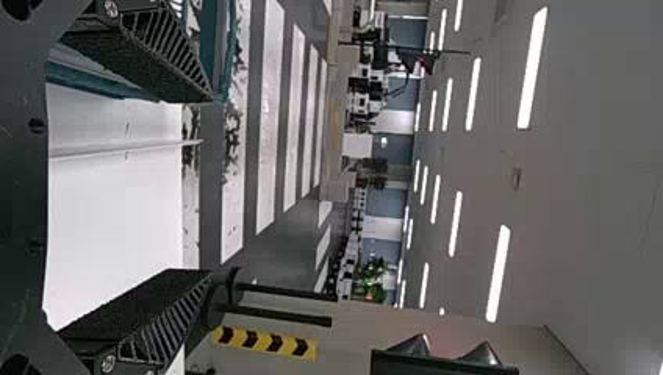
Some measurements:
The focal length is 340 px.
Q: which is nearer, the spot at (494, 310) or the spot at (238, 185)
A: The spot at (238, 185).
Q: Which is at a greater distance from the camera, the spot at (462, 164) or the spot at (254, 88)?
A: The spot at (462, 164).
Q: Not the pixel distance, the real one: how far is the spot at (254, 88) from the spot at (238, 185) (feet)? Round it. Write numbers in words.
A: Three feet.
